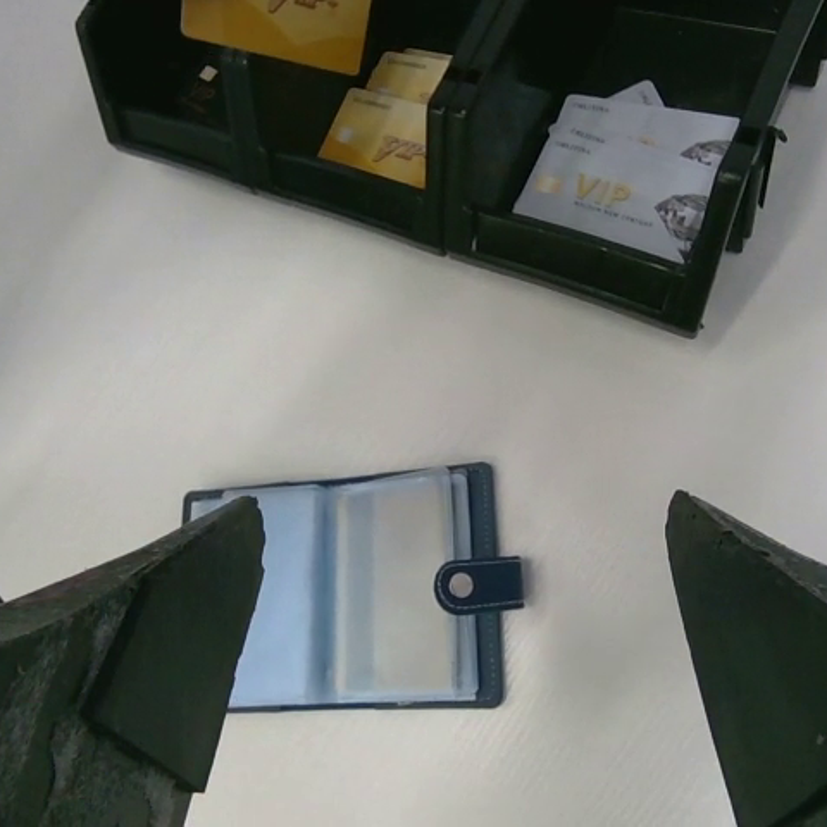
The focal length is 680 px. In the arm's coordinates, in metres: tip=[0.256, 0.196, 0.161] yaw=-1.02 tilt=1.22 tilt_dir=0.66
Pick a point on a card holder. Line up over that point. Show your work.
Card holder: at (359, 624)
Spot straight below the gripper: (570, 579)
Offset right in the picture ≈ -0.093 m
Offset up in the picture ≈ -0.017 m
Picture right, in the arm's axes = (cos(yaw), sin(yaw)) = (cos(-1.02), sin(-1.02)) = (0.523, -0.852)
Picture up, in the arm's axes = (-sin(yaw), cos(yaw)) = (0.852, 0.523)
Move = offset right × picture right + offset up × picture up = -0.093 × (0.523, -0.852) + (-0.017) × (0.852, 0.523) = (-0.063, 0.070) m
New position = tip + move = (0.256, 0.196) + (-0.063, 0.070) = (0.193, 0.266) m
Distance to move = √((-0.063)² + 0.070²) = 0.094 m
Lined up before the move (within 0.02 m)? 0.094 ≥ 0.02, so no
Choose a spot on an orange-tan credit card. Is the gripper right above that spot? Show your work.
Orange-tan credit card: at (314, 33)
Spot straight below the gripper: (570, 579)
Offset right in the picture ≈ -0.088 m
Offset up in the picture ≈ 0.226 m
Picture right, in the arm's axes = (cos(yaw), sin(yaw)) = (cos(-1.02), sin(-1.02)) = (0.523, -0.852)
Picture up, in the arm's axes = (-sin(yaw), cos(yaw)) = (0.852, 0.523)
Move = offset right × picture right + offset up × picture up = -0.088 × (0.523, -0.852) + 0.226 × (0.852, 0.523) = (0.147, 0.193) m
New position = tip + move = (0.256, 0.196) + (0.147, 0.193) = (0.403, 0.389) m
Distance to move = √(0.147² + 0.193²) = 0.243 m
Lined up (within 0.02 m)? 0.243 ≥ 0.02, so no
